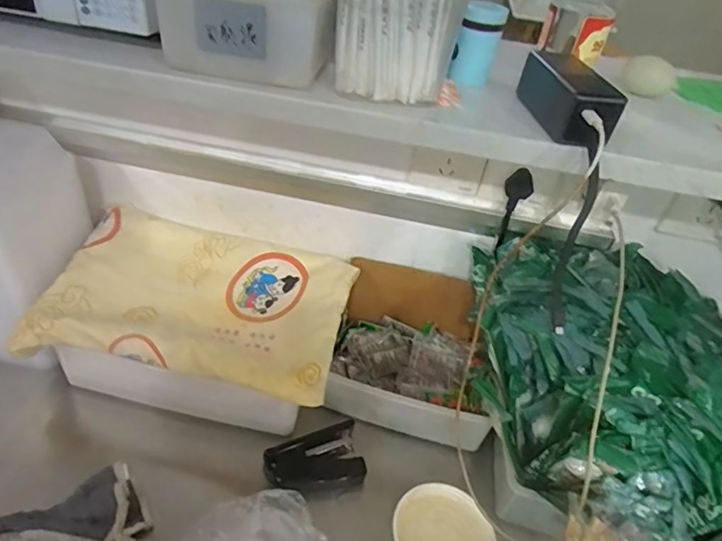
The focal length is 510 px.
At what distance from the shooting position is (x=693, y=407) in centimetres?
47.1

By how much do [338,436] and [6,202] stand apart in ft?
1.62

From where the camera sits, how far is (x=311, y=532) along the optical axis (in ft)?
1.75

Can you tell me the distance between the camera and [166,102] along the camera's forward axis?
1.857ft

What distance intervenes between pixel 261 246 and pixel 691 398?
0.53m

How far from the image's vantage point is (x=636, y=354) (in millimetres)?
512

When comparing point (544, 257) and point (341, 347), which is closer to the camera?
point (544, 257)

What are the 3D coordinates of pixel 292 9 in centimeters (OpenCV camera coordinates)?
(-6.5, -24.7, 47.5)

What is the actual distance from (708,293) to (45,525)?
32.98 inches

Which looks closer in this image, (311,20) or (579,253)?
(311,20)

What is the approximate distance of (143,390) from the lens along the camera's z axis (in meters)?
0.64

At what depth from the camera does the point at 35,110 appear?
63.7 centimetres

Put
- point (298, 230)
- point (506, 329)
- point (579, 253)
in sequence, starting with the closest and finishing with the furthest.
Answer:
point (506, 329)
point (579, 253)
point (298, 230)

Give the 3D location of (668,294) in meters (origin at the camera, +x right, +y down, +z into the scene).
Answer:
(0.349, 0.028, 0.600)

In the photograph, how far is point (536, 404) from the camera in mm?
543

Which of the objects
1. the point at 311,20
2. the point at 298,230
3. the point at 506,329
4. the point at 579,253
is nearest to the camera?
the point at 311,20

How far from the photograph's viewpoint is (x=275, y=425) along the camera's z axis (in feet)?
2.13

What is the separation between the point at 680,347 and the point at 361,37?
461mm

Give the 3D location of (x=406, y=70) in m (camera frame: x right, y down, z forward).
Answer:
(0.045, -0.202, 0.513)

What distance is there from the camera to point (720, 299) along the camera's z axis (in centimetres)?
68.9

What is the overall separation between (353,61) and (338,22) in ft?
0.13

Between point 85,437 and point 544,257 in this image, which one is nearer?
point 544,257

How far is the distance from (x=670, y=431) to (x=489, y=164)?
0.33m
